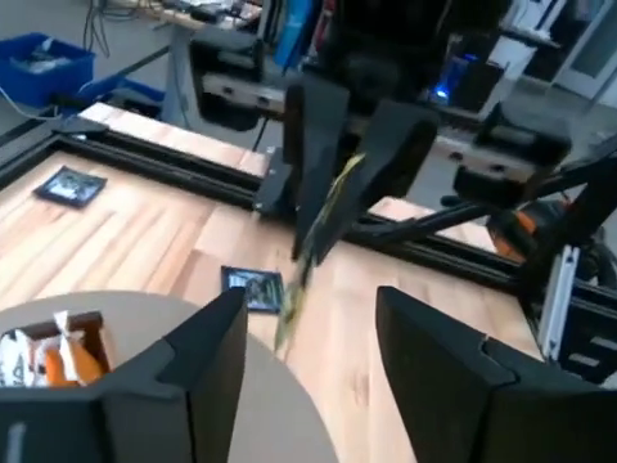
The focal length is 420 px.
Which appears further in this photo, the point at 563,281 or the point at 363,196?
the point at 563,281

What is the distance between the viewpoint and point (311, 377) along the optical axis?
418 millimetres

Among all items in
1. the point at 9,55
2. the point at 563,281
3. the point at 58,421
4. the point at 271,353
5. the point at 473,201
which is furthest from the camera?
the point at 9,55

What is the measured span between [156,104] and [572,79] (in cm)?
486.3

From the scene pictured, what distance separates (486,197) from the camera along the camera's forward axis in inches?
8.89

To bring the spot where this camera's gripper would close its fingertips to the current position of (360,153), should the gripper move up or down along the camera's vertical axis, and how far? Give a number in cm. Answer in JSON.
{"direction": "up", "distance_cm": 5.4}

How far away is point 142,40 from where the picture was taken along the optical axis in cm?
336.3

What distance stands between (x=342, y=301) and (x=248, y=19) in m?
1.722

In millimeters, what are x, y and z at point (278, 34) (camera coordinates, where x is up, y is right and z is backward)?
(1690, -265, -3555)

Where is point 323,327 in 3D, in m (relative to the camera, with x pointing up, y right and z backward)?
(-0.109, 0.016, -0.476)

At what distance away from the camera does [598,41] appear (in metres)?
4.735

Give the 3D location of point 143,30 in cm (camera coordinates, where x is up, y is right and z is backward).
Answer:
(177.8, -146.2, -356.3)

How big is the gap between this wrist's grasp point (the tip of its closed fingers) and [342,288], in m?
0.435

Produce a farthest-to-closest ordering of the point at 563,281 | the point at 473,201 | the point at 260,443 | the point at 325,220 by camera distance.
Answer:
the point at 563,281
the point at 260,443
the point at 473,201
the point at 325,220

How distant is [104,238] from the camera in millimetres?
474

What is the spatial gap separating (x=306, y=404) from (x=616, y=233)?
11.177 ft

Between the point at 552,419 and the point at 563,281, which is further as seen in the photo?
the point at 563,281

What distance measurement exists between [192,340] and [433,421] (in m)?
0.046

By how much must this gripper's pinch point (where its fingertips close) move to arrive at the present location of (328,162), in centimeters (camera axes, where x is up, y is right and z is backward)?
(5.0, 0.7, -7.2)

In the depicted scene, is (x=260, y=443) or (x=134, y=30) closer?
(x=260, y=443)

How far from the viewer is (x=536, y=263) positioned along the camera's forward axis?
2.044 ft

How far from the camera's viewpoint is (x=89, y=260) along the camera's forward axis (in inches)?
17.43

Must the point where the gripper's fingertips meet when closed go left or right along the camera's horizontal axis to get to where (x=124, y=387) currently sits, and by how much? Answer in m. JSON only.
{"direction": "left", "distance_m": 0.027}

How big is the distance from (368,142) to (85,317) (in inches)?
10.25

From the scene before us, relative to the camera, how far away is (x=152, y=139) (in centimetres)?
67.5

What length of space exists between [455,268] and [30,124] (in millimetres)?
2305

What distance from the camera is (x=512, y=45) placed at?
135.63 inches
